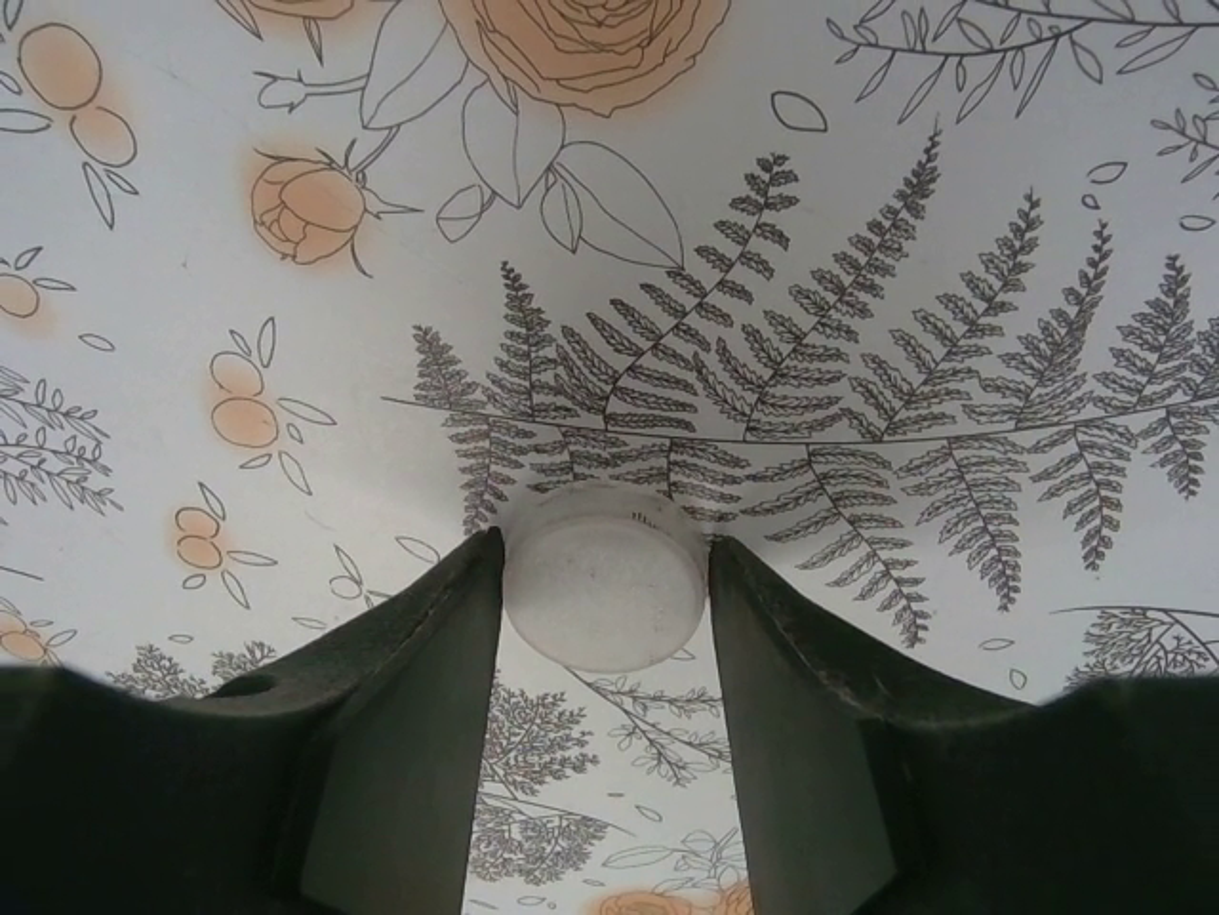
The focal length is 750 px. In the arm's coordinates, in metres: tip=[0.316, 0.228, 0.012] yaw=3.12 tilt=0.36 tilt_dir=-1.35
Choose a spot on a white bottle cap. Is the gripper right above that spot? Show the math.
White bottle cap: pixel (606, 561)
Spot straight below the gripper: (604, 550)
Error right in the image ≈ 0.001 m
Error up in the image ≈ 0.001 m
Image right, in the arm's axes = (cos(yaw), sin(yaw)) = (cos(3.12), sin(3.12)) = (-1.000, 0.022)
Image up, in the arm's axes = (-sin(yaw), cos(yaw)) = (-0.022, -1.000)
Move = error right × image right + error up × image up = 0.001 × (-1.000, 0.022) + 0.001 × (-0.022, -1.000) = (-0.001, -0.001) m
Goal = tip + move = (0.316, 0.228) + (-0.001, -0.001) = (0.315, 0.227) m
Length of the move = √((-0.001)² + (-0.001)²) = 0.001 m
Lined up (within 0.02 m)? 0.001 < 0.02, so yes
